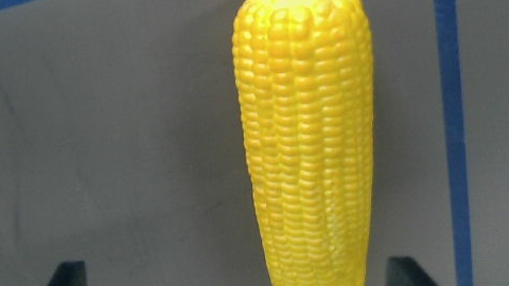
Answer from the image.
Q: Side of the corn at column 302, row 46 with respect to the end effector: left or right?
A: right
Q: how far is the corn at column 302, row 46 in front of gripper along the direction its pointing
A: 1 cm
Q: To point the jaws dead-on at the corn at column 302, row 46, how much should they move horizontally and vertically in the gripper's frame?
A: right 2 cm, up 7 cm
